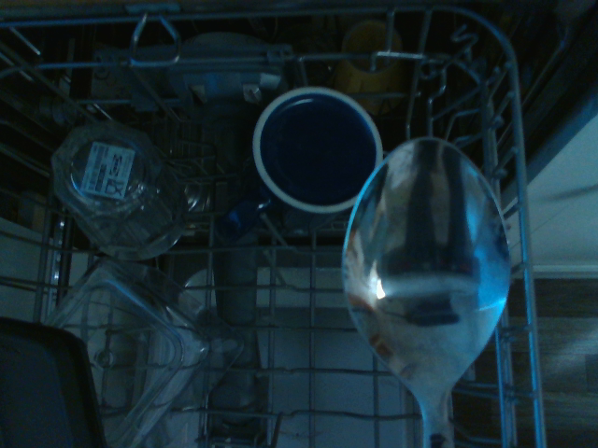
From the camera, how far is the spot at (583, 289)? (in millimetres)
698 millimetres.
